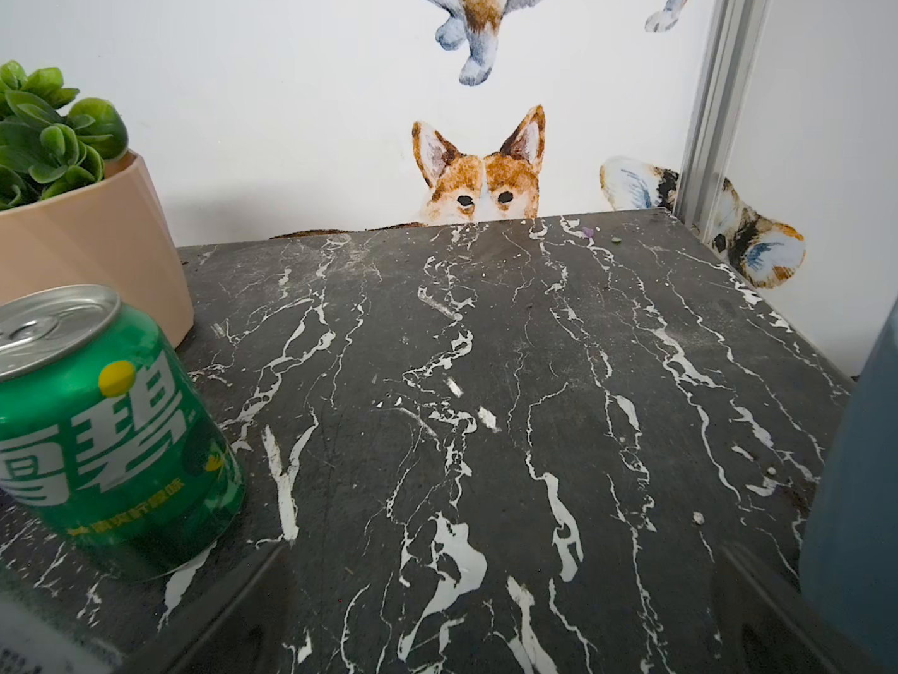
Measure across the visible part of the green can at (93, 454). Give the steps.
Physical size ~ 12.1 cm
Edge pixels: (6, 304), (163, 573)
Apparent size = sqrt((163 - 6)**2 + (573 - 304)**2) = 311 px
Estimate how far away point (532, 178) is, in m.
0.493
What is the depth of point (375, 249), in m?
0.439
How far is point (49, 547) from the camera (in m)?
0.209
